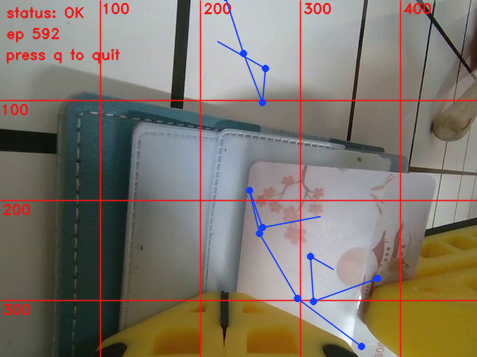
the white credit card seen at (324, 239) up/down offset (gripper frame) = 20 millimeters up
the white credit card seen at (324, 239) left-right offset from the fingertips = 29 millimeters to the right
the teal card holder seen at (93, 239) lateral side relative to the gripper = left
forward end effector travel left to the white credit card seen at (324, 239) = 7 millimeters
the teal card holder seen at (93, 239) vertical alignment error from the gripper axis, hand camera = 34 millimeters up
